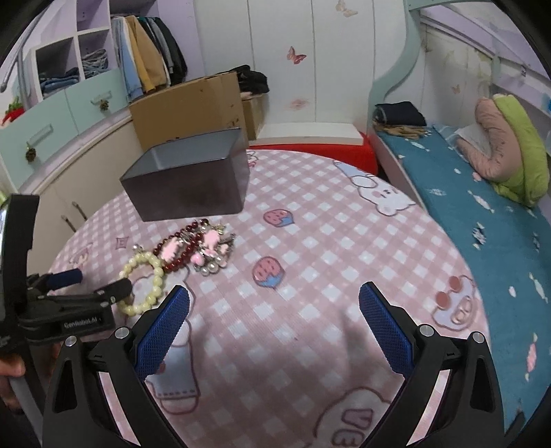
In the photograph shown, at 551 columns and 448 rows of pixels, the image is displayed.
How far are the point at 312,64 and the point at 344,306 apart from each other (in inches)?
58.55

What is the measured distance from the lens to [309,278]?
0.17 meters

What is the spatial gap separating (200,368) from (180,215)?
0.18 meters

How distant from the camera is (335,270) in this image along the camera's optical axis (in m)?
0.17

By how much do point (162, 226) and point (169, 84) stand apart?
1252 millimetres

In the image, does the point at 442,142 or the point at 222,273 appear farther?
the point at 442,142

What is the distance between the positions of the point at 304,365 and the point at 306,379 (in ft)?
0.04

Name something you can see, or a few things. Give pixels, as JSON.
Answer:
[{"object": "blue sheet", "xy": [482, 214]}]

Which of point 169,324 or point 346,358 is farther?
point 346,358

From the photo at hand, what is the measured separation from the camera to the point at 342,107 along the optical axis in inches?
49.93

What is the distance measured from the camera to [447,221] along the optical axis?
0.56m

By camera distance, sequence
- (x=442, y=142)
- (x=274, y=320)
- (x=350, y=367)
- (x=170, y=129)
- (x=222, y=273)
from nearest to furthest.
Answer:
1. (x=350, y=367)
2. (x=274, y=320)
3. (x=222, y=273)
4. (x=170, y=129)
5. (x=442, y=142)

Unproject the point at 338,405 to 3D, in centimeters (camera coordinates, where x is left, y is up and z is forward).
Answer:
(-4.3, -11.3, 9.7)

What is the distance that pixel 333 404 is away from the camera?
98 millimetres

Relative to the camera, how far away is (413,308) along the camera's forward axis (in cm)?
13.5

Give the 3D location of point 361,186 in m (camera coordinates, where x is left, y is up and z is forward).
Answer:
(-0.114, 0.054, 0.251)

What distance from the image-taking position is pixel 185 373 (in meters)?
0.12

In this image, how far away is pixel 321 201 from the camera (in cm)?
23.7
